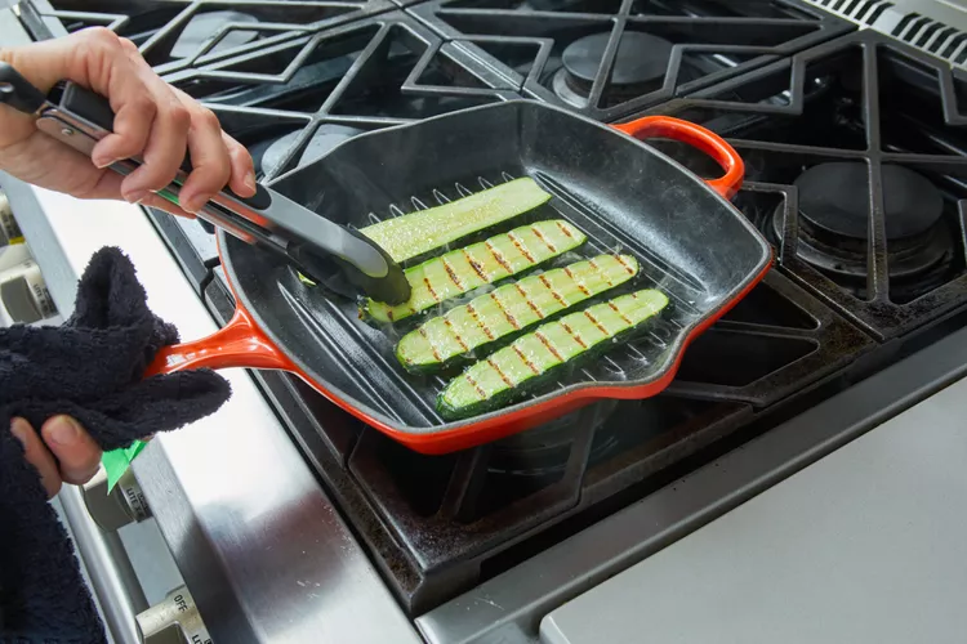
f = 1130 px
Who's closer to the camera, the spot at pixel (455,217) or the cast iron burner grate at pixel (565,454)? -> For the spot at pixel (455,217) versus the cast iron burner grate at pixel (565,454), closer to the camera is the cast iron burner grate at pixel (565,454).
How far does the camera sit from the spot at pixel (803,4)? A rough figure will do. -> The camera sees the spot at pixel (803,4) at a depth of 97 cm.
camera distance: the zucchini spear at pixel (509,309) less than the pan rim at pixel (547,397)? -> No.
I need to know: is the orange enameled pan exterior at pixel (491,425) nearer the camera than the burner cap at pixel (851,200) is? -> Yes.
Does the spot at pixel (322,347) sit beyond the 30 cm mark from the camera? -> Yes.
What's the depth of the spot at pixel (409,27) in this frame? A rough figure will do. -> The spot at pixel (409,27) appears at a camera distance of 93 cm.
how far the orange enameled pan exterior at pixel (491,425) from the burner cap at pixel (851,200)
A rough figure will do. -> Taking depth into account, the orange enameled pan exterior at pixel (491,425) and the burner cap at pixel (851,200) are 33 cm apart.
